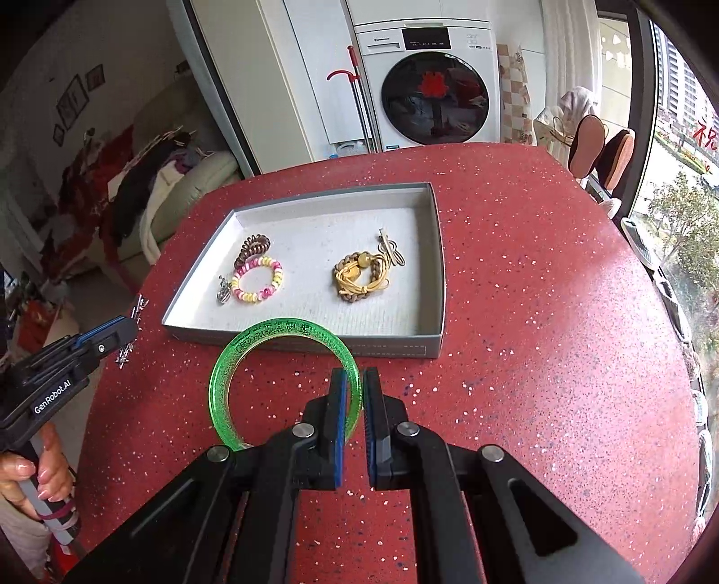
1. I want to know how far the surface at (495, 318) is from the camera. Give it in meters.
0.216 meters
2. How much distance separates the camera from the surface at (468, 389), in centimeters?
18.8 centimeters
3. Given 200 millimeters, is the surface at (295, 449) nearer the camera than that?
yep
